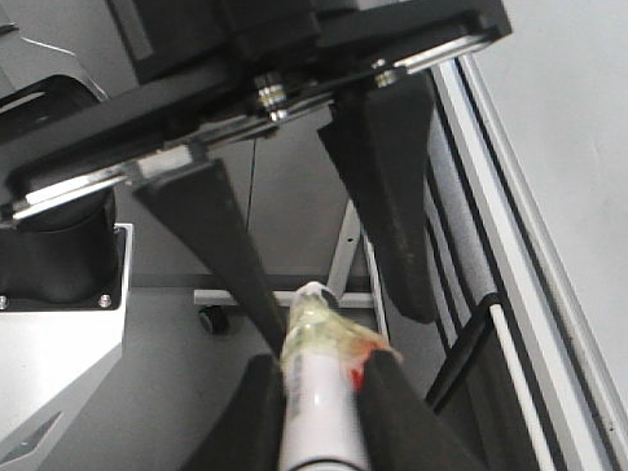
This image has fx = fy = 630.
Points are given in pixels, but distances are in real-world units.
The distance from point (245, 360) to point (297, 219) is 33.8 cm.
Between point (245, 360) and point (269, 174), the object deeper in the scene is point (245, 360).
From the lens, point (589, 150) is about 41.5 cm away.
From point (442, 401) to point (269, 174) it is 57.1 cm.
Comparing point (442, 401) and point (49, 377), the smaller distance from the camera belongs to point (49, 377).
